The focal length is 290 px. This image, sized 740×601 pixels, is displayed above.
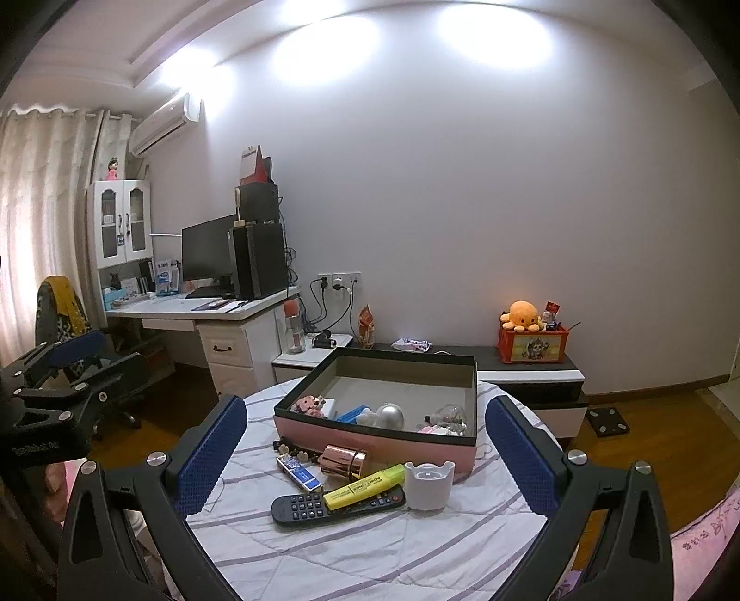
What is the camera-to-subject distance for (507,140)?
1.10 metres

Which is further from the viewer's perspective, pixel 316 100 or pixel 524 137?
pixel 316 100

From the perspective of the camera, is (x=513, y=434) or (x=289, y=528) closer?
(x=513, y=434)

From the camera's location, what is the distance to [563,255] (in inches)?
46.66

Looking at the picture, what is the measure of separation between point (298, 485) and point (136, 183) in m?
2.62

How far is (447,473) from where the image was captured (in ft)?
0.84

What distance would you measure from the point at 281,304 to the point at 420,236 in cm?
78.2

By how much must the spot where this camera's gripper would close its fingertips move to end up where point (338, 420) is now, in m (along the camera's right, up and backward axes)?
(-0.040, -0.120, -0.286)

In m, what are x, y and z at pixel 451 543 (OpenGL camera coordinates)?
(0.086, -0.225, -0.207)

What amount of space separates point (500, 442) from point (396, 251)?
4.548 ft

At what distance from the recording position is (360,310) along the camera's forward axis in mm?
1558

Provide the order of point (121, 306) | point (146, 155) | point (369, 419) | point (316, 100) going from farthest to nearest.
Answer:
point (146, 155) → point (121, 306) → point (316, 100) → point (369, 419)

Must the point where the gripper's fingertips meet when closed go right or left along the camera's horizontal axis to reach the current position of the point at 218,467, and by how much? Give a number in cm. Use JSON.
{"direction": "left", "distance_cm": 5.1}

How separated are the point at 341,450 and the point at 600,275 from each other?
5.214 feet

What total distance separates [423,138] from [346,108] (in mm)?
464

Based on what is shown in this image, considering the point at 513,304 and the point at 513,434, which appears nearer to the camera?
the point at 513,434

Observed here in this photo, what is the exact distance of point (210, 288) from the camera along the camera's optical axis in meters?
1.67

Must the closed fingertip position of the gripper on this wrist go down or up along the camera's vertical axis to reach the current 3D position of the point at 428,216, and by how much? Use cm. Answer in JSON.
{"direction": "up", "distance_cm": 53.3}

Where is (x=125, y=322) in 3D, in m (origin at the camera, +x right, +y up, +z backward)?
(-1.914, -0.047, -1.692)

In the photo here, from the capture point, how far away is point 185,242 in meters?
1.58

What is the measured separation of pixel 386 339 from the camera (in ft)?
5.14

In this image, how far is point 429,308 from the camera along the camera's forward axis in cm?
145.7

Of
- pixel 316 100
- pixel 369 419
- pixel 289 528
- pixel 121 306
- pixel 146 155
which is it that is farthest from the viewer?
pixel 146 155

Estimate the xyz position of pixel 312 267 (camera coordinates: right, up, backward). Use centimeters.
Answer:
(-28.8, 27.4, -156.4)

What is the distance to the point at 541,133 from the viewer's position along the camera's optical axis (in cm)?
102.8

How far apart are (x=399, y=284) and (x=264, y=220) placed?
768mm

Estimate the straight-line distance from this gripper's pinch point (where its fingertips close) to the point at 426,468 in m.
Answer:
0.22
